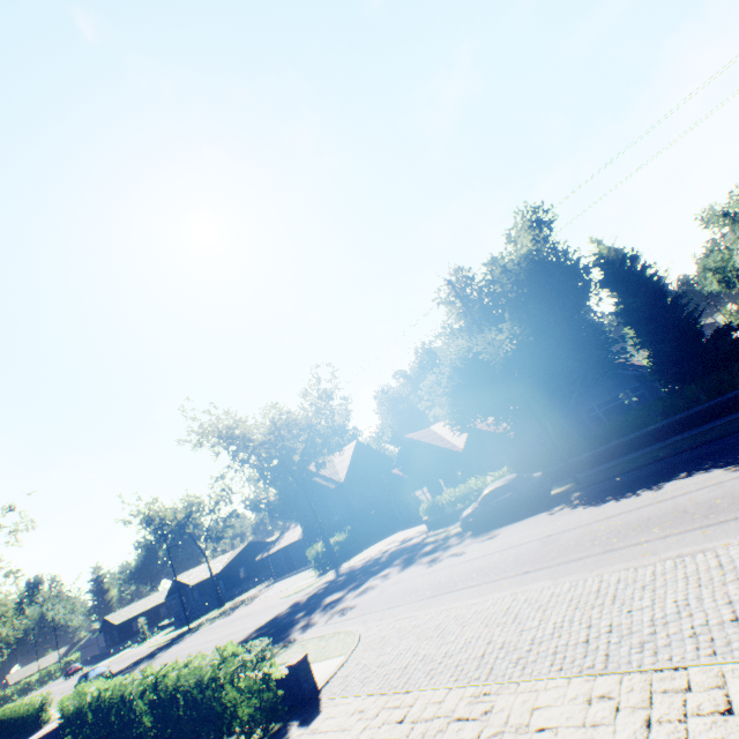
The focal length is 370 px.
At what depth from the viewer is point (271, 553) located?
5216 cm

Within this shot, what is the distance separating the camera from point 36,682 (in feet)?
261

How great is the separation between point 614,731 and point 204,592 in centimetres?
7562

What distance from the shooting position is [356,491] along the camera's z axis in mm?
44156

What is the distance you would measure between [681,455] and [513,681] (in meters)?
12.3

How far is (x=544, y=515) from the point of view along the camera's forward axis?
598 inches

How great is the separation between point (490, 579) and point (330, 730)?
587 cm

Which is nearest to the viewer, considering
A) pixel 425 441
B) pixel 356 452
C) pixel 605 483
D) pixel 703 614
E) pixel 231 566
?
pixel 703 614

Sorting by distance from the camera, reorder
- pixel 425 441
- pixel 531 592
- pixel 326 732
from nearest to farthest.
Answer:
pixel 326 732, pixel 531 592, pixel 425 441

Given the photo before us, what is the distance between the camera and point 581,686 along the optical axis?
17.6ft

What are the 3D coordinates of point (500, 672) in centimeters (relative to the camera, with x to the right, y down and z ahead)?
(234, 541, 659)

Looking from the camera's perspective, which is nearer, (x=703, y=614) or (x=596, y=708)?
(x=596, y=708)

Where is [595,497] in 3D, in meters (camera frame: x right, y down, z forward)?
(8.69, 4.91, 14.22)

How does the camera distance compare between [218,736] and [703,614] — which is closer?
[703,614]

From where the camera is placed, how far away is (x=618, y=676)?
5.22 m

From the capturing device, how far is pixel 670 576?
6.79 m

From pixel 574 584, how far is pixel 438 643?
3421 millimetres

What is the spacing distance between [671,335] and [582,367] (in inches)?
180

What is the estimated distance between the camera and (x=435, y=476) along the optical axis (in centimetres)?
3600

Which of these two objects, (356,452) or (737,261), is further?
(737,261)

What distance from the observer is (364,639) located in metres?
11.5

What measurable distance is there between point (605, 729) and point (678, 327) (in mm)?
20336

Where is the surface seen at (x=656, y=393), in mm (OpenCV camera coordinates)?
(19742, 1629, 25422)
